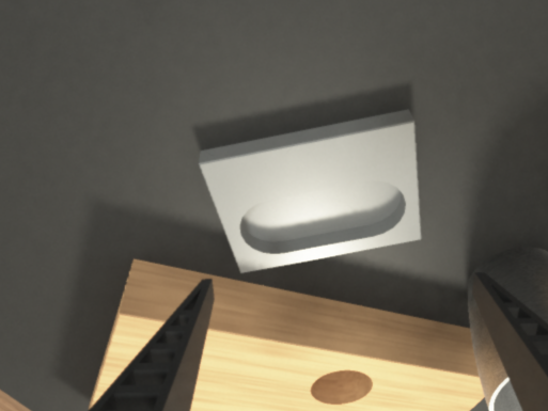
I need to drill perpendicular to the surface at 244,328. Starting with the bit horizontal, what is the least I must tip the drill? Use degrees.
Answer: 0 degrees
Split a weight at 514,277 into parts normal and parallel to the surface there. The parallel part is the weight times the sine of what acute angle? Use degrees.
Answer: 76 degrees
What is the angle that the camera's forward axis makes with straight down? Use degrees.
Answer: 41 degrees
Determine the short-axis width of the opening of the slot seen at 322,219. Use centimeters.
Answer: 3 cm
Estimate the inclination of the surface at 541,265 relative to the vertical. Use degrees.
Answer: 15 degrees
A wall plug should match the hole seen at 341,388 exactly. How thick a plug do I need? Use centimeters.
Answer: 3 cm
